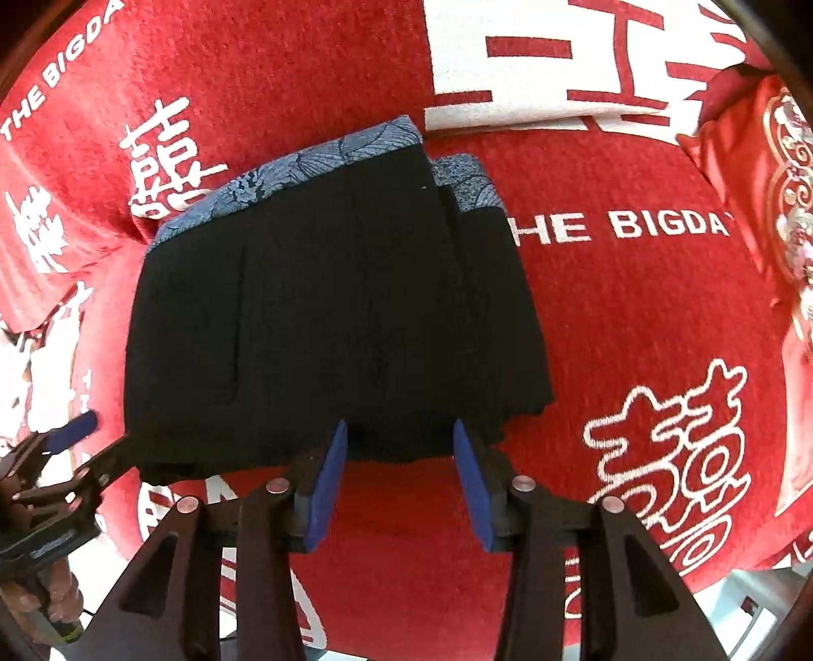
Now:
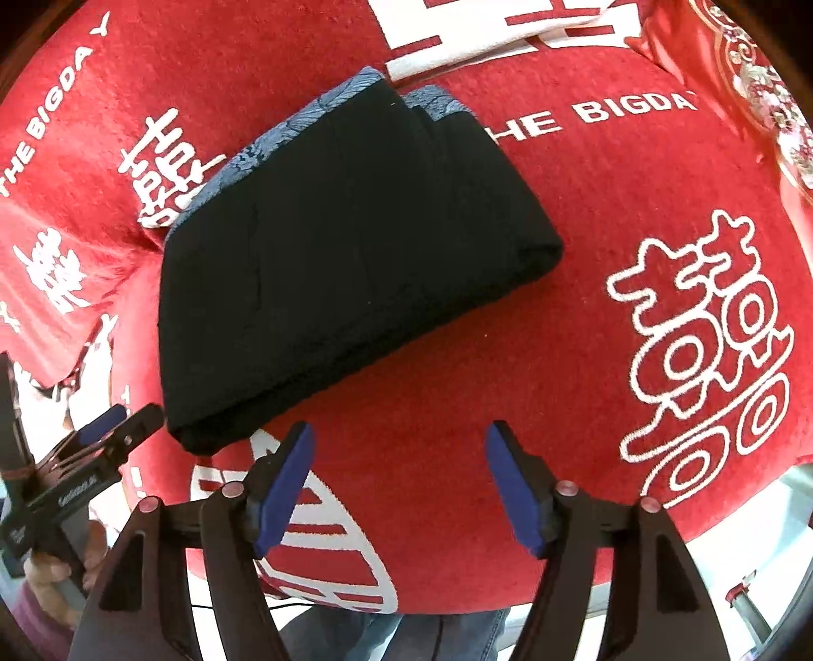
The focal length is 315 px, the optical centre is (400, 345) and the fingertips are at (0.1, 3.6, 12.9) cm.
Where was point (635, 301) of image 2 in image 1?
[606, 449]
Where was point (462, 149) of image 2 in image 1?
[483, 262]
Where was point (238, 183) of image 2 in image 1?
[230, 216]
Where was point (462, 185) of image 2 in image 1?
[475, 303]
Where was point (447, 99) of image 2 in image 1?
[481, 184]
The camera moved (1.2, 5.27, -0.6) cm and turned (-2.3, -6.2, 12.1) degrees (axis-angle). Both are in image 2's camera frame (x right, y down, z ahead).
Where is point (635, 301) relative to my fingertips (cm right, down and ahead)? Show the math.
Same point in image 1: (606, 449)
Lens distortion: too large to triangulate
Depth by eye: about 14.3 cm
Right of the camera: about 13.6 cm
Down from the camera: about -2.5 cm
From the fingertips = (right, down, depth) - fingertips = (13.6, -2.5, 14.3) - (0.1, 3.6, 12.9) = (13.5, -6.1, 1.4) cm
Is that point where the fingertips would close? no
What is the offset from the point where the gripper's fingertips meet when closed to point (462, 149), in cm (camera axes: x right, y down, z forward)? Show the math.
Same point in image 1: (483, 262)
Lens distortion: too large to triangulate
Depth by eye: about 14.9 cm
Right of the camera: about 3.5 cm
Down from the camera: about -10.9 cm
From the fingertips = (right, down, depth) - fingertips = (3.5, -10.9, 14.9) - (0.1, 3.6, 12.9) = (3.4, -14.5, 2.0) cm
Is that point where the fingertips would close? no
